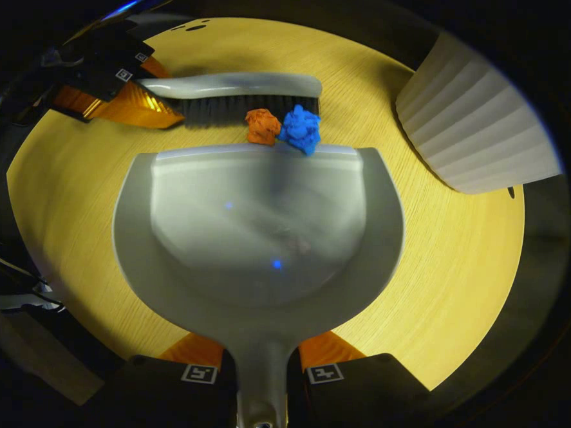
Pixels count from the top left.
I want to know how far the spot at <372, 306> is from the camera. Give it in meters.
0.151 meters.
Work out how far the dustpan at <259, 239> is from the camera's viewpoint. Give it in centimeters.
15.4 centimeters.
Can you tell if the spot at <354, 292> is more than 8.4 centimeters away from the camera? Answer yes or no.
Yes.
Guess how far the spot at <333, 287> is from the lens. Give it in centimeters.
14.1 centimeters.
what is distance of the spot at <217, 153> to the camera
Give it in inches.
6.0 inches.
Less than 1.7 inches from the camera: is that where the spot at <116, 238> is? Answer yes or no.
No.
